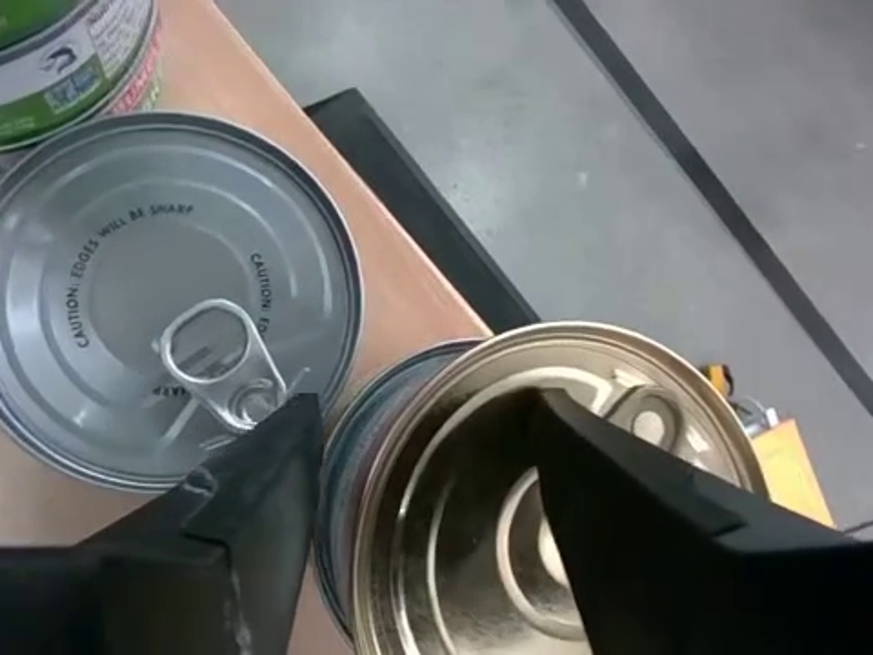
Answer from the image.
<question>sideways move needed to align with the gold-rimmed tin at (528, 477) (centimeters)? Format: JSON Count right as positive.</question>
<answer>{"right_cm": 1.4}</answer>
